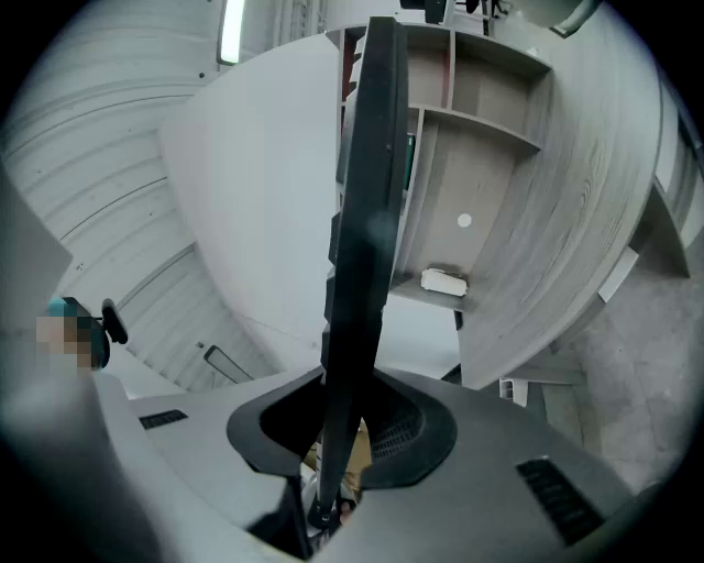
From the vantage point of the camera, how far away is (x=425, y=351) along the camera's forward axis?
0.509m

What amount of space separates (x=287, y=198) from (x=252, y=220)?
0.128m

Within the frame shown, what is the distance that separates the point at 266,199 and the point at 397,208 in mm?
384

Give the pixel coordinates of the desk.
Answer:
(550, 243)

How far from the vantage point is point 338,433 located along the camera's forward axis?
8.8 centimetres

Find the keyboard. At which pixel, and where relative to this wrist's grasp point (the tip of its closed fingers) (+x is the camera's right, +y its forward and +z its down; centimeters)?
(360, 253), offset (1.0, -4.3, -6.3)

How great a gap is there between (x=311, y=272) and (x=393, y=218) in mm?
400

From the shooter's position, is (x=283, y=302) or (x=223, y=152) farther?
(x=283, y=302)

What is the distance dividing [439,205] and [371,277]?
0.268 m

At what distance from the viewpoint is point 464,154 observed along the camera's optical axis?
7.72 inches

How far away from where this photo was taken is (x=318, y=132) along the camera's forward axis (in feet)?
0.799

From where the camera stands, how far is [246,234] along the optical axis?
15.95 inches

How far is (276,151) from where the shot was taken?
10.63 inches

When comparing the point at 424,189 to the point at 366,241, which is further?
the point at 424,189

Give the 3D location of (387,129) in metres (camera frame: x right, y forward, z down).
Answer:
(0.014, 0.052, -0.060)

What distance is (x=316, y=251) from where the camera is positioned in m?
0.398

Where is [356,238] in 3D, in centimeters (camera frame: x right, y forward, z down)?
(0.1, 6.2, -1.6)

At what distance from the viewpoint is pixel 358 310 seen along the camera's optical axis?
69 millimetres

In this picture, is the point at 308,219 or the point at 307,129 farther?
the point at 308,219
